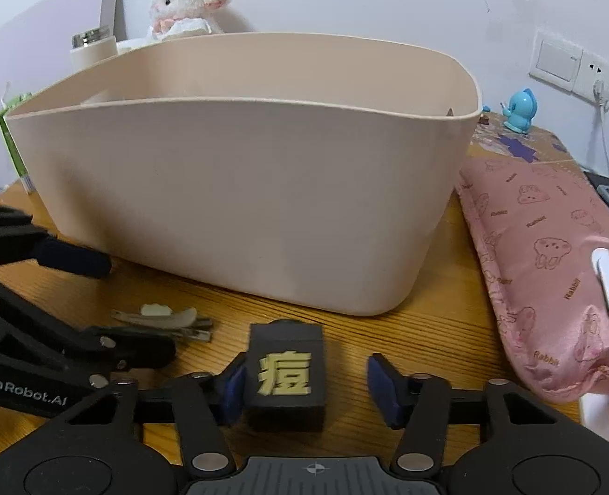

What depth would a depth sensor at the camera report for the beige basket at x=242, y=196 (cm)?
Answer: It's about 13.7 centimeters away.
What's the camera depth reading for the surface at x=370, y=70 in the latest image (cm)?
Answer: The depth is 26.2 centimeters.
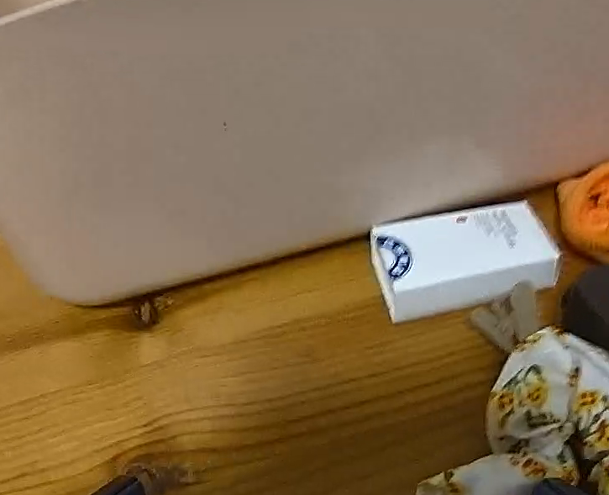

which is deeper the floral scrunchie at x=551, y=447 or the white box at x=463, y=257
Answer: The white box is further.
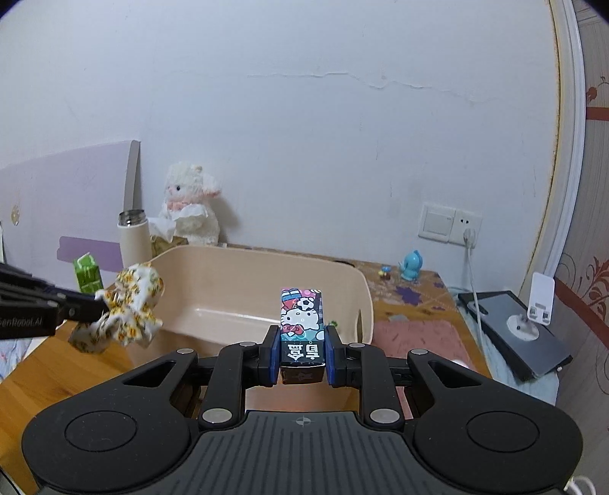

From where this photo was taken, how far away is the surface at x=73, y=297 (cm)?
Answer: I'd say 14.1 centimeters.
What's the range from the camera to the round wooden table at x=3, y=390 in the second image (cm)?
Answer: About 20.2 centimeters.
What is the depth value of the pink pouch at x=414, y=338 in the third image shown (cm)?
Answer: Approximately 36.0 centimeters.
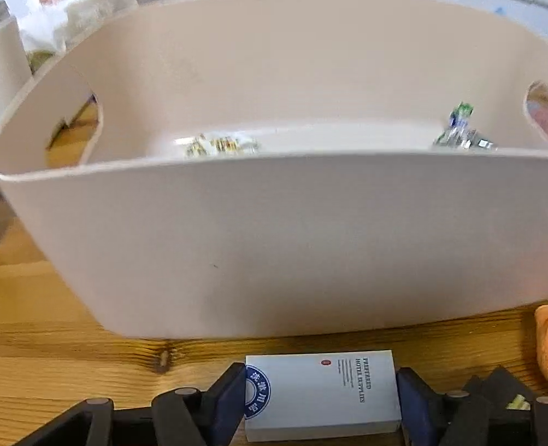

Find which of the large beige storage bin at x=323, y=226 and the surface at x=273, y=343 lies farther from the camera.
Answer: The surface at x=273, y=343 is the more distant one.
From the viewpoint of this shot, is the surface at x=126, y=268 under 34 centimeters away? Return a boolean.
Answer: True
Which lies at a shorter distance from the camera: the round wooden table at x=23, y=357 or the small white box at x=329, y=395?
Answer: Closer: the small white box
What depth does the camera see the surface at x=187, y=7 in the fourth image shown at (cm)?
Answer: Close to 24.9 centimeters.
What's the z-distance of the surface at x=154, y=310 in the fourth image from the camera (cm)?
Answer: Estimated at 16.8 centimeters.
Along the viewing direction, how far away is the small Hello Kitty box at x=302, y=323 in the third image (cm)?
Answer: The camera is 13.7 centimeters from the small Hello Kitty box at x=302, y=323 in the third image.
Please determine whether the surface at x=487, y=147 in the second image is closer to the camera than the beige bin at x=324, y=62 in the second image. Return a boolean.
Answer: False
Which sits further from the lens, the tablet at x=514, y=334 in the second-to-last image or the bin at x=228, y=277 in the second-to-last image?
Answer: the tablet
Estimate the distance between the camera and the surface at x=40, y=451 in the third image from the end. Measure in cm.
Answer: Estimated at 18.4 centimeters.
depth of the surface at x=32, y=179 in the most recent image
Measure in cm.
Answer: That's 11.1 centimeters.
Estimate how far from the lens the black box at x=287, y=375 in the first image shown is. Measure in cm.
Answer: Somewhere near 12.5 centimeters.
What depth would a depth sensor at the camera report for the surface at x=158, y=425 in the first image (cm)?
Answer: Around 13.7 centimeters.
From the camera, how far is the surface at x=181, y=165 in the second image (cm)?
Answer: 17.4 centimeters, roughly.
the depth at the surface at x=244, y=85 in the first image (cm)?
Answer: About 30.2 centimeters.
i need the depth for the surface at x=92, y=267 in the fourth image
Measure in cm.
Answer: Close to 14.6 centimeters.
